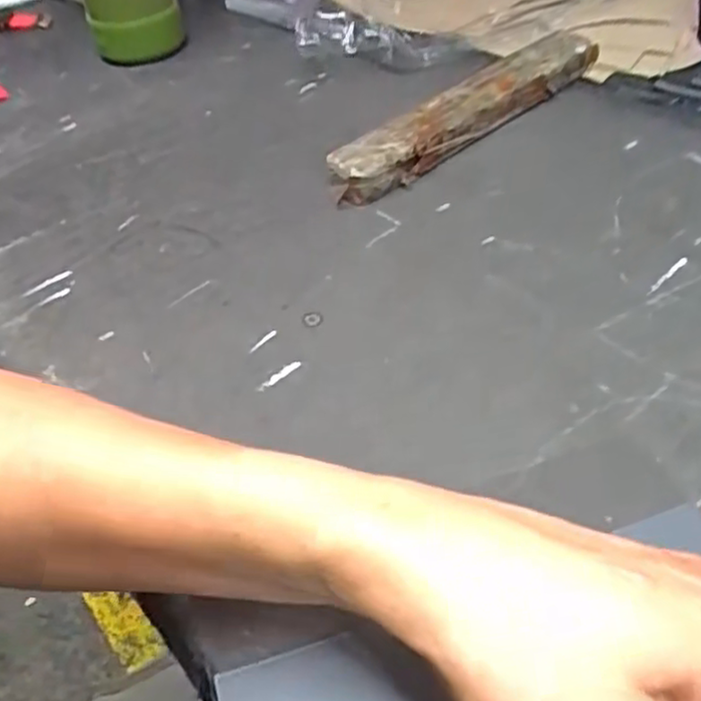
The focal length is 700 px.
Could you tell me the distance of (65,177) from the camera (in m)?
0.576

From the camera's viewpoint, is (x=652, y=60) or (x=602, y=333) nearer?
(x=602, y=333)

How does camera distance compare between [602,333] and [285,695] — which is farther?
[602,333]

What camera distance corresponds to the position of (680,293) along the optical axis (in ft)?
1.370

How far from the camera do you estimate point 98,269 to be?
1.590 feet

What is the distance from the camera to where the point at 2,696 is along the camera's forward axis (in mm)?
1137

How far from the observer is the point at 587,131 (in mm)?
539

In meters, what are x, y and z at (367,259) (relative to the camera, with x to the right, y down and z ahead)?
(0.012, -0.061, 0.469)

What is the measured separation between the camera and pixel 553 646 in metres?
0.164

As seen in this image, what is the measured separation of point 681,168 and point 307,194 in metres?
0.270

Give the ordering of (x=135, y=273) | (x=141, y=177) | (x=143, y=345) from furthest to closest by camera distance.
(x=141, y=177) > (x=135, y=273) > (x=143, y=345)

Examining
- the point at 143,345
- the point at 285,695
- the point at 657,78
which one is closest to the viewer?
the point at 285,695

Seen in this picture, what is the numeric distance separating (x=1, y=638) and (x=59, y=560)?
117.1cm

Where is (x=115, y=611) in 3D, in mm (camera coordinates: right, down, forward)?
(-405, 450, 1202)

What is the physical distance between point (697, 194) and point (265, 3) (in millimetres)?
530

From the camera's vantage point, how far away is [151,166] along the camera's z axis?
57.6cm

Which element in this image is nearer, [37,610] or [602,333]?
[602,333]

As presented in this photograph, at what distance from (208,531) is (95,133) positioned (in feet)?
1.754

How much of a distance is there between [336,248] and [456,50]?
315mm

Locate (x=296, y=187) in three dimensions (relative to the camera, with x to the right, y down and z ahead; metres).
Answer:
(-0.040, -0.121, 0.520)

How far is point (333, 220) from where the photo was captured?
0.500 meters

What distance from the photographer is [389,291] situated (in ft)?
1.444

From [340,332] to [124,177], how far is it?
271mm
